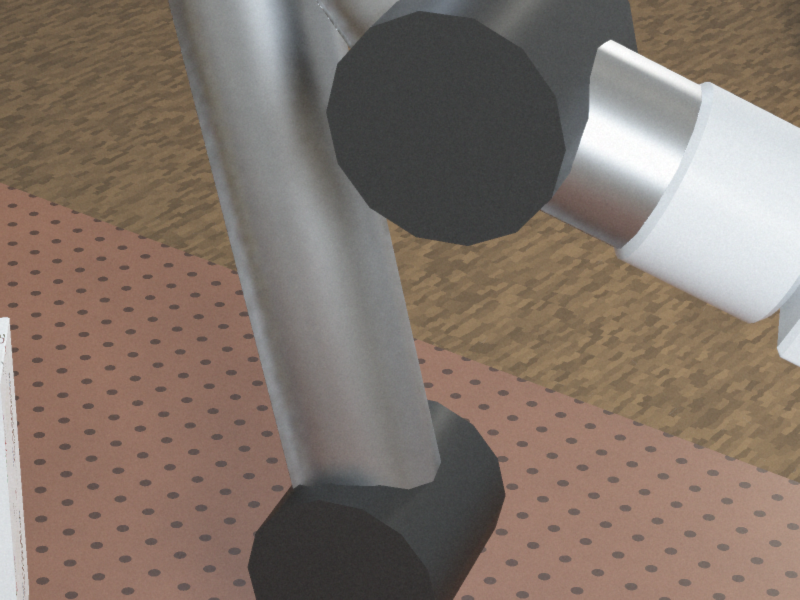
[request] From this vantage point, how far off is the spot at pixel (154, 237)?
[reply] 300 centimeters.
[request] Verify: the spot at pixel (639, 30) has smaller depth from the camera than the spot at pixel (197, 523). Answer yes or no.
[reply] No.
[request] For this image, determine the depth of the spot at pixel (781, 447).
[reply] 257 centimeters.
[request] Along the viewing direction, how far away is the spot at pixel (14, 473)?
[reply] 116 centimeters.
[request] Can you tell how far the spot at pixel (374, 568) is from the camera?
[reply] 97 centimeters.
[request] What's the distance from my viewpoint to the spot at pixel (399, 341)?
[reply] 96 centimeters.
